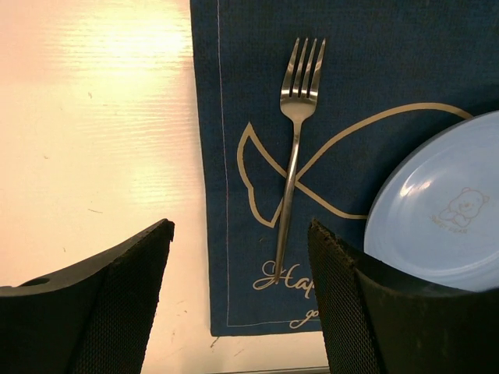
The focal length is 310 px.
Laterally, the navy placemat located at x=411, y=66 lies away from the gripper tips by 11.9 centimeters to the right.
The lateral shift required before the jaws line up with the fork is 4.1 centimeters to the right.
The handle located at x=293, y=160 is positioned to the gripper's right.
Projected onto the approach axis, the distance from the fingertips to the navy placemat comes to 12.1 centimeters.
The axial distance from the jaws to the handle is 8.7 centimeters.
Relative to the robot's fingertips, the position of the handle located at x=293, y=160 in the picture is higher.
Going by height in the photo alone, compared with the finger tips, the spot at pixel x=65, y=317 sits lower.
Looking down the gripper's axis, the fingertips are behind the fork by 10.9 centimeters.
